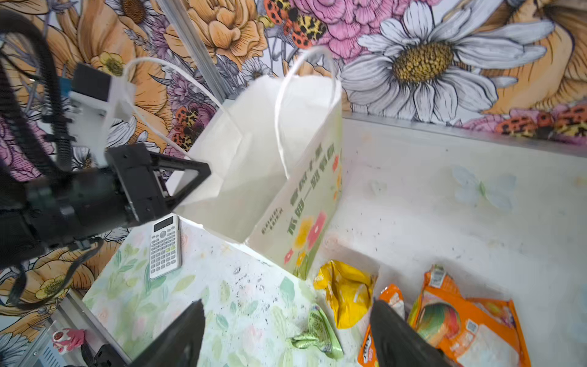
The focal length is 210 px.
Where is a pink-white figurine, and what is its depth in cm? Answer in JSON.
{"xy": [68, 338], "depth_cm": 44.8}
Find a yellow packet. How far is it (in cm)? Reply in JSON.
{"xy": [346, 292], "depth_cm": 30.8}
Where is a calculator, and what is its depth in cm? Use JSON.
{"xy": [165, 245], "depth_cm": 52.2}
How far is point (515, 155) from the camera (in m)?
0.417
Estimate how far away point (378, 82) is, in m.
0.492
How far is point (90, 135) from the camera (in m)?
0.180
